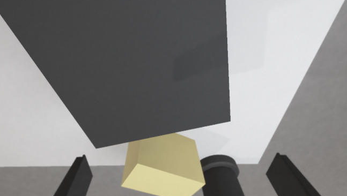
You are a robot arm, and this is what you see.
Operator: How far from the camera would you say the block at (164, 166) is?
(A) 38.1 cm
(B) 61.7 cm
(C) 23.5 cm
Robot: (C) 23.5 cm
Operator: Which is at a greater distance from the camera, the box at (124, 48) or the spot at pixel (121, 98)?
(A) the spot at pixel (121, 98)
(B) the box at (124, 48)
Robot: (A) the spot at pixel (121, 98)
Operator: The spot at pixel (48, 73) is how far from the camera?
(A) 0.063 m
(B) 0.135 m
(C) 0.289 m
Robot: (B) 0.135 m
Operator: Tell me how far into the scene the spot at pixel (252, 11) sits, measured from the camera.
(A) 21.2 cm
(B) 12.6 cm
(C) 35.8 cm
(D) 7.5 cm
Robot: (A) 21.2 cm
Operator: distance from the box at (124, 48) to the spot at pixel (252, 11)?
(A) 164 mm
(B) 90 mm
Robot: (A) 164 mm
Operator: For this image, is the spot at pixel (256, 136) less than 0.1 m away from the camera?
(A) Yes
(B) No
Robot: (B) No
